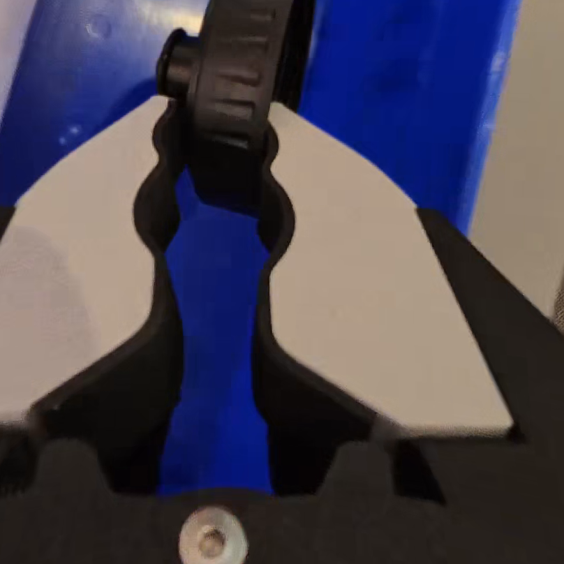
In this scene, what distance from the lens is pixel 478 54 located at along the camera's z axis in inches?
5.95

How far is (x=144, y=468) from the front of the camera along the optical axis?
0.242 m

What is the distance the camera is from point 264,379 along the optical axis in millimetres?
79

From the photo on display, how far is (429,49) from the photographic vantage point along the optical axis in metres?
0.169

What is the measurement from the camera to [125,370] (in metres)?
0.070

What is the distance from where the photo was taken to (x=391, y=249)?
89mm

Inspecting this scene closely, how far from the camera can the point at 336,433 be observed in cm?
7.4
